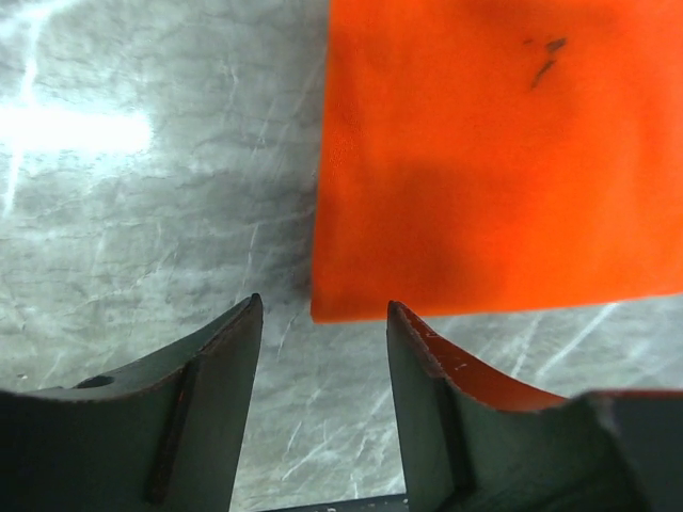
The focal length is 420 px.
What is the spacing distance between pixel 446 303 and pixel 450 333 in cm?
2.4

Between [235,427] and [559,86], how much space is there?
0.492ft

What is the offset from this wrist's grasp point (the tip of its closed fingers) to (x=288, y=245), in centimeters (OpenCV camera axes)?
(-1.3, -2.2, 0.5)

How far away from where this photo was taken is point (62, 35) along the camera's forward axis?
0.350 ft

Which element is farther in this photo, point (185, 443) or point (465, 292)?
point (465, 292)

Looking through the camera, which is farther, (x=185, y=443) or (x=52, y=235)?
(x=52, y=235)

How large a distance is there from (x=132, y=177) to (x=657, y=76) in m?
0.181

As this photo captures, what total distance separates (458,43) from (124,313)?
5.77 inches

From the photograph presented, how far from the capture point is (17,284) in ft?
0.453

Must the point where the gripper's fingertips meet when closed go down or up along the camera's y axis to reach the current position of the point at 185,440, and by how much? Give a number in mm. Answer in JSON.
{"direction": "down", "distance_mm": 17}

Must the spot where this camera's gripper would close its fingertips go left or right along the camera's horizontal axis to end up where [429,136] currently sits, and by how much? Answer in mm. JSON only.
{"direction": "right", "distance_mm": 36}

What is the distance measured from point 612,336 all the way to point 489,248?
12.0 cm

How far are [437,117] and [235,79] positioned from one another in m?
0.065

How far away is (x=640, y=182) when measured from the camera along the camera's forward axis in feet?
0.561

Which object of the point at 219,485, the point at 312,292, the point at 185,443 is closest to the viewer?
the point at 185,443

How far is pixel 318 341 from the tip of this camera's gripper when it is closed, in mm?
39

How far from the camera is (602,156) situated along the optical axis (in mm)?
158

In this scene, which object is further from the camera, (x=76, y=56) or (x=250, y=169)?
(x=250, y=169)

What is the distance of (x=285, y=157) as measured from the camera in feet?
0.449

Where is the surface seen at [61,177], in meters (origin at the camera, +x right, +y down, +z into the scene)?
(-0.084, -0.024, 0.124)

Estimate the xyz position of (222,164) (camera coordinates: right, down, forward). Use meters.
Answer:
(-0.038, -0.030, 0.133)

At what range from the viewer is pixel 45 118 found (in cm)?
11.5

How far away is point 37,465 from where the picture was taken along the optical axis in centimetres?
4.6

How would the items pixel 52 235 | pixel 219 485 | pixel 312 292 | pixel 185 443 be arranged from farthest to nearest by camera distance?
pixel 312 292 → pixel 52 235 → pixel 219 485 → pixel 185 443

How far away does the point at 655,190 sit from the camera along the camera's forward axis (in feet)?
0.575

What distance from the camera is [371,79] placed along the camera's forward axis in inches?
4.98

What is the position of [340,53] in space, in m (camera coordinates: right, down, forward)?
(0.000, -0.060, 0.122)
